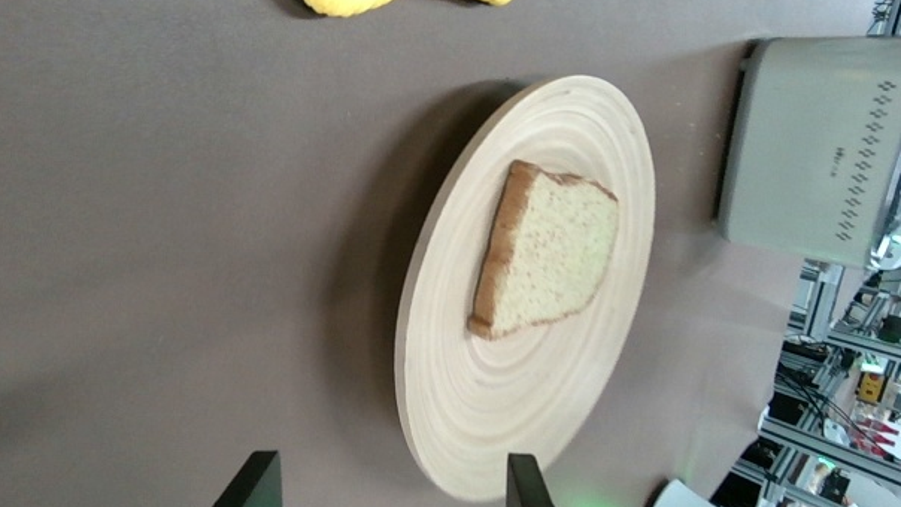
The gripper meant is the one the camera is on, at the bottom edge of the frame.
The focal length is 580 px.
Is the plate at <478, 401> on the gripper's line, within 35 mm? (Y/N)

N.

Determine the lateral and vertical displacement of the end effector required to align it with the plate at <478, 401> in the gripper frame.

4.5 cm to the right, 4.4 cm down.

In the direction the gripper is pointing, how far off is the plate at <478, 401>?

24.3 cm.

